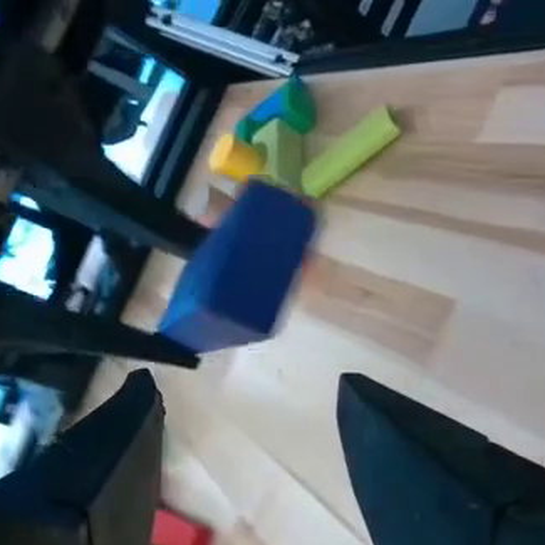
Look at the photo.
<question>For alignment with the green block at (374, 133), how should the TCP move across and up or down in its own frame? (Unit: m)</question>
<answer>right 0.10 m, up 0.04 m</answer>
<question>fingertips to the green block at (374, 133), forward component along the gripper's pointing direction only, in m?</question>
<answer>0.27 m</answer>
